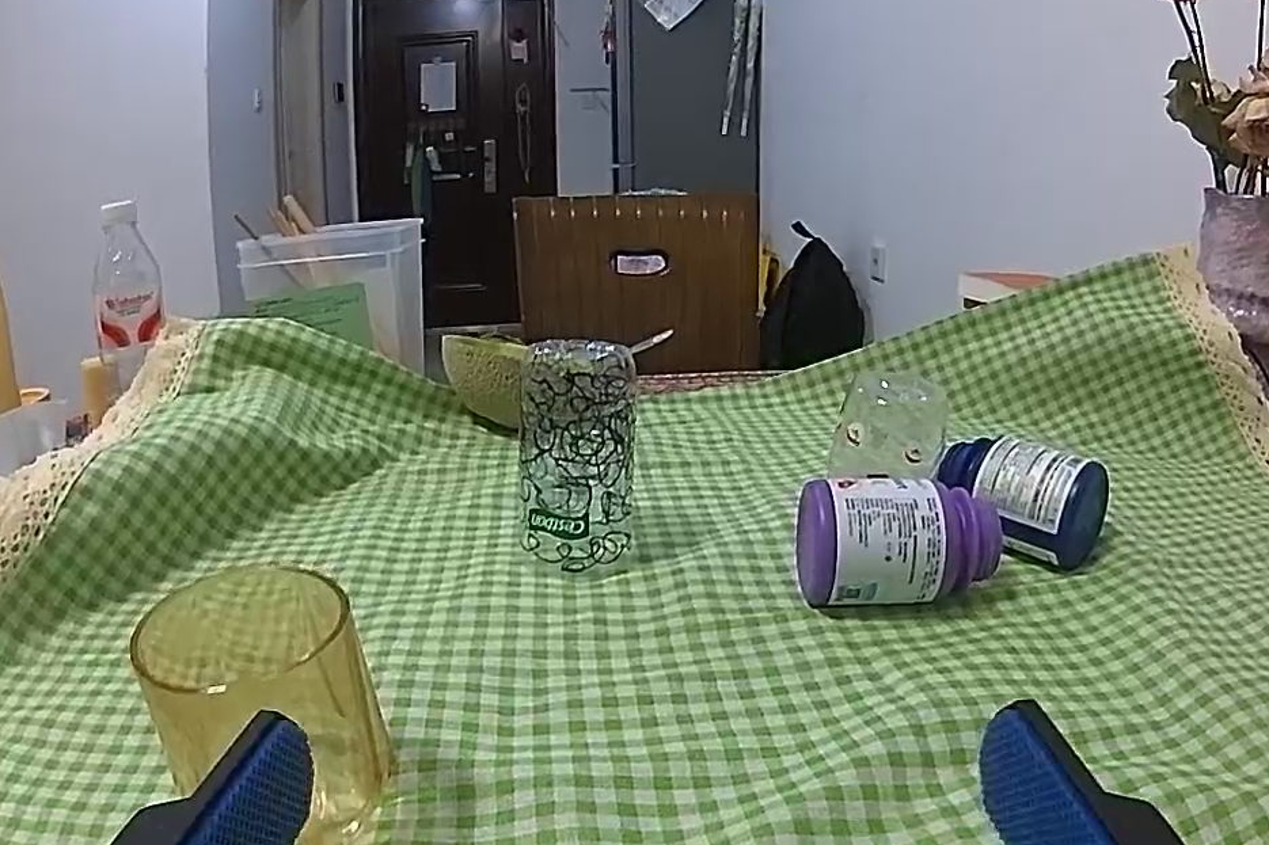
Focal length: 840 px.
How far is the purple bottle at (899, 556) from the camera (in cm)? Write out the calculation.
Actual size: about 6.1 cm
Opposite edges: (899, 479), (899, 604)
Size in pixels = 604 - 479 = 125 px
Depth = focal length * actual size / size in pixels = 840 * 6.1 / 125 = 41.0 cm
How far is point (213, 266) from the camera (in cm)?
250.7
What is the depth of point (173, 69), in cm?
223.1
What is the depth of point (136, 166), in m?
2.313
